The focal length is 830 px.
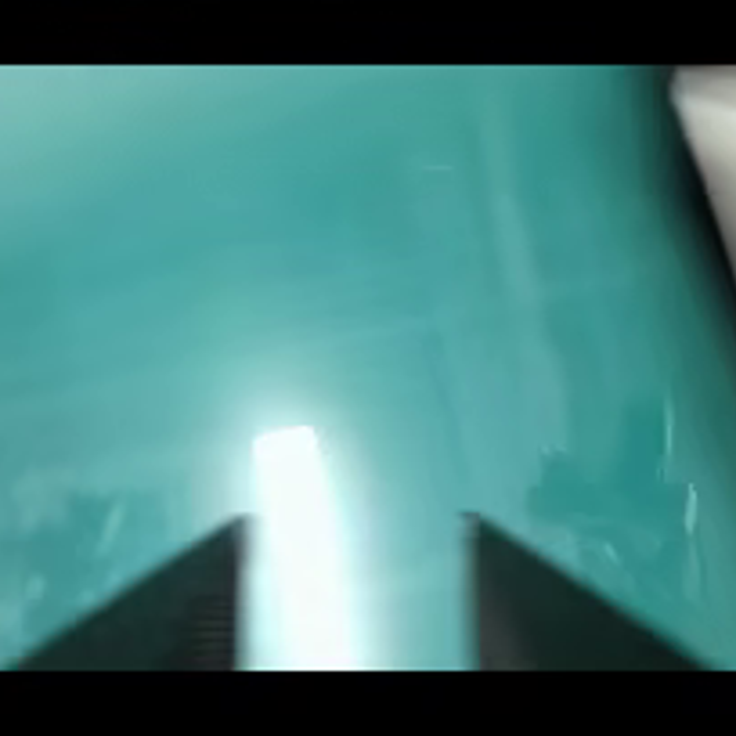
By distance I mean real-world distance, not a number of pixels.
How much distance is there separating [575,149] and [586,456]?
0.498 feet

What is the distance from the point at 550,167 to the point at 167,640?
0.36 m

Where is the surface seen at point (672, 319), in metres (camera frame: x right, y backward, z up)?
(0.144, -0.405, 0.023)

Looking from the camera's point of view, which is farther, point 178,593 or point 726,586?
point 726,586

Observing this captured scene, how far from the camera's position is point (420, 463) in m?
0.43

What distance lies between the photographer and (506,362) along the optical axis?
0.42 meters

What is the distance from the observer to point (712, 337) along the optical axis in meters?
0.40

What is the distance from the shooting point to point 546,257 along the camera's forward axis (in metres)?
0.42

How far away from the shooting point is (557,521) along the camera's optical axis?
0.41 metres

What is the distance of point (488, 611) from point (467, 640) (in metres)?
0.28

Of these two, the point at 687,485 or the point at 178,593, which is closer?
the point at 178,593

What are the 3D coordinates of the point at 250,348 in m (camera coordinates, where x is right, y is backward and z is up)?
(-0.064, -0.452, 0.011)

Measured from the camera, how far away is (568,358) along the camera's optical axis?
41.5cm

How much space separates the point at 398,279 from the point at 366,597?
16.7 centimetres

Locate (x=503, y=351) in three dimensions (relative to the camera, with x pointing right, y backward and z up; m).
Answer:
(0.068, -0.423, 0.008)

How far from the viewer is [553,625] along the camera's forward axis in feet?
0.38

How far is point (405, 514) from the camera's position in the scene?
425mm

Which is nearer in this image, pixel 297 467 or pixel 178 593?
pixel 178 593

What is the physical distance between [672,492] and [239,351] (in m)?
0.23

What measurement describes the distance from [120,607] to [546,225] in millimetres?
346

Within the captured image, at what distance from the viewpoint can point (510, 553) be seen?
0.14m
